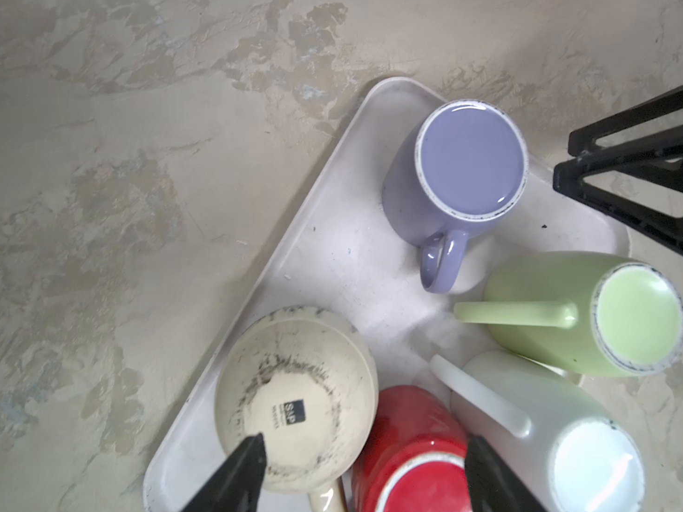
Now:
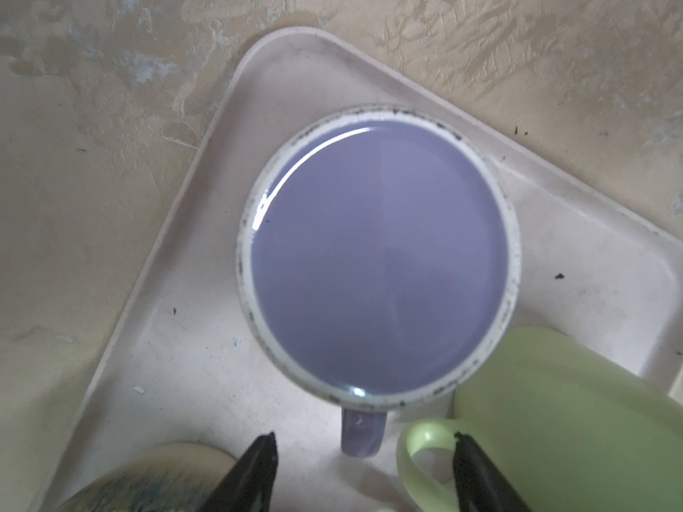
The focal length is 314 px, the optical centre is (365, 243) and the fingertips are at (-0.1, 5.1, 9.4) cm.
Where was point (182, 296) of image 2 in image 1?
[320, 220]
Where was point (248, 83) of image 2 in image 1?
[370, 104]
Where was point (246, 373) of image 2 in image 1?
[354, 271]
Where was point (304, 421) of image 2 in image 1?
[389, 305]
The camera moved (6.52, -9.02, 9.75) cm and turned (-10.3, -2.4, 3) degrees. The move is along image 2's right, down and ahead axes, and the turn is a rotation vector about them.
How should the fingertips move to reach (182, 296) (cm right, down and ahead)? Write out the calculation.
Same point in image 1: (320, 220)
Lens distortion: small
With the camera's turn undone = (320, 220) rotated by (10.3, 2.4, -3) degrees = (330, 164)
Disparity in x = 330 - 182 = 148 px
Pixels from centre = 330 - 365 = -35 px
Depth = (focal length · move right - pixels from centre · move ahead) / disparity = (314 · 6.52 - (-35) · 9.75) / 148 = (2047.28 - (-341.25)) / 148 = 2388.53 / 148 = 16.1 cm
Right of the camera = (x - centre x) · depth / focal length = (182 - 365) · 16.1 / 314 = -9.4 cm
Down from the camera = (y - centre y) · depth / focal length = (296 - 243) · 16.1 / 314 = 2.7 cm
Offset = (right, down, depth) - fingertips = (-9.4, 2.7, 16.1) - (-0.1, 5.1, 9.4) = (-9.3, -2.4, 6.7) cm
Is that point where the fingertips would close? no
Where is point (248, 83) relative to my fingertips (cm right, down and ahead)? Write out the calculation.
Same point in image 1: (370, 104)
Lens distortion: small
With the camera's turn undone = (370, 104) rotated by (10.3, 2.4, -3) degrees = (375, 29)
Disparity in x = 375 - 248 = 127 px
Pixels from centre = 375 - 365 = 10 px
Depth = (focal length · move right - pixels from centre · move ahead) / disparity = (314 · 6.52 - 10 · 9.75) / 127 = (2047.28 - 97.5) / 127 = 1949.78 / 127 = 15.4 cm
Right of the camera ≈ -5.7 cm
Down from the camera ≈ -7.4 cm
Offset = (right, down, depth) - fingertips = (-5.7, -7.4, 15.4) - (-0.1, 5.1, 9.4) = (-5.6, -12.5, 6.0) cm
Is that point where the fingertips would close? no
